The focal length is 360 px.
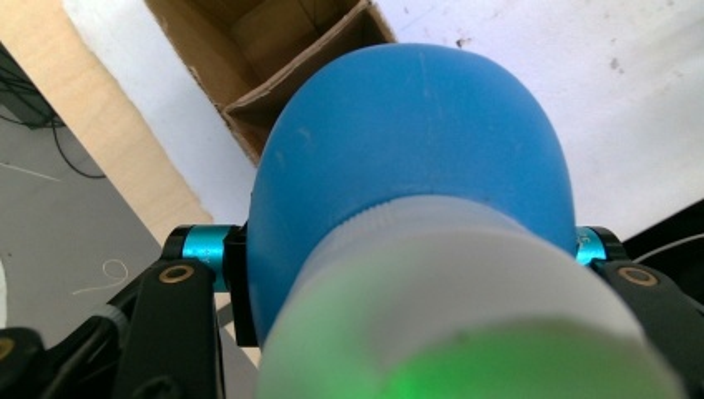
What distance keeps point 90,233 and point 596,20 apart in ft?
4.478

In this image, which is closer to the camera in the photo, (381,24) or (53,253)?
(381,24)

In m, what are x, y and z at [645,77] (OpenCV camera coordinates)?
(0.275, -0.115, 0.335)

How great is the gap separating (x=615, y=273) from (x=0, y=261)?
1.648m

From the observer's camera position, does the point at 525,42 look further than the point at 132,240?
No

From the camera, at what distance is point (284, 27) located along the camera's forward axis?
0.338 m

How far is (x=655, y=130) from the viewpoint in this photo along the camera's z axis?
0.345m

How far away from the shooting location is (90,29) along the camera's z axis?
1.176ft

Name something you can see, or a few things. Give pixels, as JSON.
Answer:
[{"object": "white cap", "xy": [464, 306]}]

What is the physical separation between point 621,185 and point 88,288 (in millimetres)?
1439

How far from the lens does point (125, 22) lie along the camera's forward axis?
0.355 metres

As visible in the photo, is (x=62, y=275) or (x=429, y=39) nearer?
(x=429, y=39)

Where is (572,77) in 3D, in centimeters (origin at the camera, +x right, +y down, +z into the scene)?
(20.8, -11.6, 33.8)

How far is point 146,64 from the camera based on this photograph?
36.2 centimetres

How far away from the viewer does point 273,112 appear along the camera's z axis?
0.232 metres

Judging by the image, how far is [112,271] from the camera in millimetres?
1163

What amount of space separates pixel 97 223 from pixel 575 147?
1.300 metres

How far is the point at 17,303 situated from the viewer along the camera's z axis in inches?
47.59
